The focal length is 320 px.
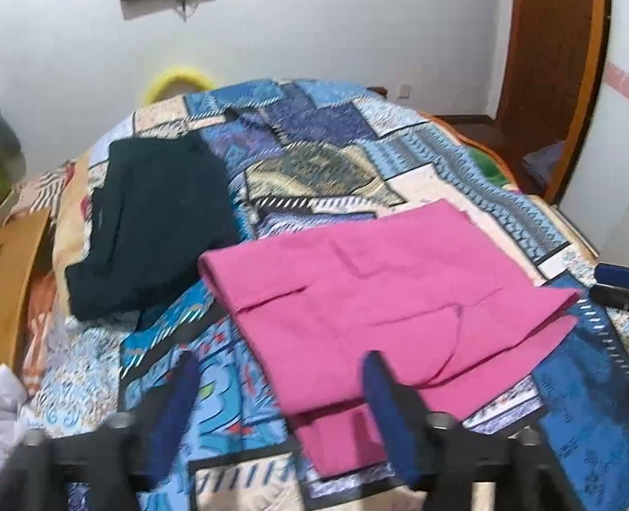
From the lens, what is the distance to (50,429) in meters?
0.221

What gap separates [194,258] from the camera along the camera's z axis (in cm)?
35.2

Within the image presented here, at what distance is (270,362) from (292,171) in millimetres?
345

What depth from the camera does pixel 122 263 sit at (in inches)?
14.27

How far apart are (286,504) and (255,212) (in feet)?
1.084

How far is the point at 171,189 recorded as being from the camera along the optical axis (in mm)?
437

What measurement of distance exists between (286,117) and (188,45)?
0.930 metres

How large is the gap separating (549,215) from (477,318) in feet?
1.050

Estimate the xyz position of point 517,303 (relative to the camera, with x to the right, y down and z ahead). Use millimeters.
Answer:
(160, 34, 212)

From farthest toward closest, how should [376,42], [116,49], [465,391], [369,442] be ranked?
[376,42], [116,49], [465,391], [369,442]

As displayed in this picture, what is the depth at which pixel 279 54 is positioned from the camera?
4.424ft

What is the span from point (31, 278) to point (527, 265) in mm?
819

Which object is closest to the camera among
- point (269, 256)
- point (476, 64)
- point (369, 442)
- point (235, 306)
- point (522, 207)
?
point (369, 442)

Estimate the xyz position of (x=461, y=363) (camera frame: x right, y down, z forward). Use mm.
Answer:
(90, 63, 172)

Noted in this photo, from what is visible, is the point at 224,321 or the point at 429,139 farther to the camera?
the point at 429,139

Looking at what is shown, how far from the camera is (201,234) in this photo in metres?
0.365

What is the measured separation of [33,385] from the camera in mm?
326

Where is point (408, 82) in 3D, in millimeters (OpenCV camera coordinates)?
(596, -1061, 1716)

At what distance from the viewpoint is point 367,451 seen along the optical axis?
0.445 ft

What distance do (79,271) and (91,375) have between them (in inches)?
5.55

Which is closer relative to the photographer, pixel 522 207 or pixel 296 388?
pixel 296 388

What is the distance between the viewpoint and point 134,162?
45.0cm

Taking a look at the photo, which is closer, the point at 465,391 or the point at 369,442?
the point at 369,442
